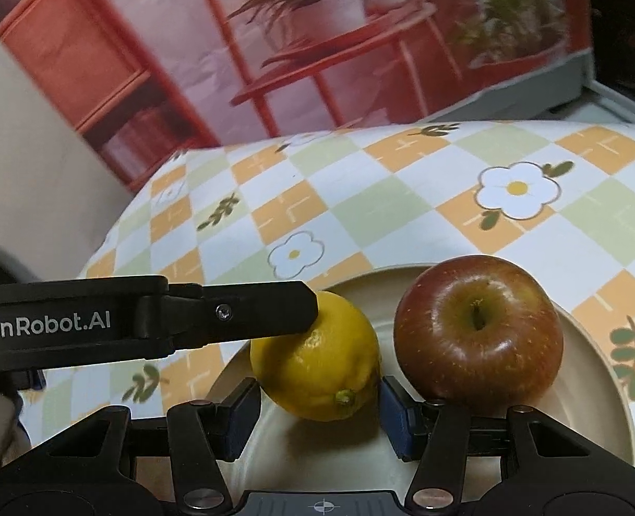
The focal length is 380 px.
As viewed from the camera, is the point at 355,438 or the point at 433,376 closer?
the point at 433,376

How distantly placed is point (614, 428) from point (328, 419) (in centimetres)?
10.9

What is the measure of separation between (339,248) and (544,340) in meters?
0.16

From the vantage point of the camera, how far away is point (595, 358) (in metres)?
0.12

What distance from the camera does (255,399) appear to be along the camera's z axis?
0.412ft

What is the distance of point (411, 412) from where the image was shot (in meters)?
0.10

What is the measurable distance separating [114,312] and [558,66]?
1.13 m

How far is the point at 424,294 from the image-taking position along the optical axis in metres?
0.14

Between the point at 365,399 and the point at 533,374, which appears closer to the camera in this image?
the point at 533,374

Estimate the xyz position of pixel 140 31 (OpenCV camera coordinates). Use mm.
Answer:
(-305, -404, 548)

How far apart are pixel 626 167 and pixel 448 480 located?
25.0 cm

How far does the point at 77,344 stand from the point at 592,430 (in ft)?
0.55

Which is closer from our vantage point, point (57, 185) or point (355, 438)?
point (355, 438)

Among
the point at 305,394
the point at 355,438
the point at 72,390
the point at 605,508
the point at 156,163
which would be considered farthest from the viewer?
the point at 156,163

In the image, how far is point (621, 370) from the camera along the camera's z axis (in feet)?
0.42

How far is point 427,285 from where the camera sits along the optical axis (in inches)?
5.36

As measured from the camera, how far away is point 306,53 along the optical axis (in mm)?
675

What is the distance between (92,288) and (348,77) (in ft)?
2.49

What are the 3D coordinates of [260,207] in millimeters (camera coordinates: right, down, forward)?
(-48, -44, 330)

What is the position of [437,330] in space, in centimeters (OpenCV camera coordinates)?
(4.0, 2.4, 12.4)

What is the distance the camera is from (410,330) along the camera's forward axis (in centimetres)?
13.3

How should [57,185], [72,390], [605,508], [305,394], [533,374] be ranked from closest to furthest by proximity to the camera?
[605,508]
[533,374]
[305,394]
[72,390]
[57,185]

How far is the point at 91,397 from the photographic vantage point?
271mm
